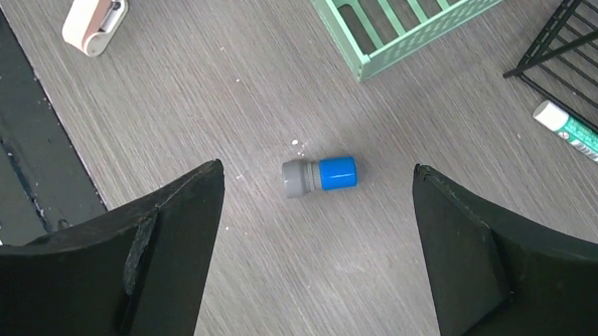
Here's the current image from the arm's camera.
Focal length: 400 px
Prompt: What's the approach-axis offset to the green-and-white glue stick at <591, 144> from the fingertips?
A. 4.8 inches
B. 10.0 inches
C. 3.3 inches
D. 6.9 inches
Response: A

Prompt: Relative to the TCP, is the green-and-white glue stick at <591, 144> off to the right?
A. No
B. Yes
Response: B

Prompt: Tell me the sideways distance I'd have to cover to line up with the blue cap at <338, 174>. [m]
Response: 0.015 meters right

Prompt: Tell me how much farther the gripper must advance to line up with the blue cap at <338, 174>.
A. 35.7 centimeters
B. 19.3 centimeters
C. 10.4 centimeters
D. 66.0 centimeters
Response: C

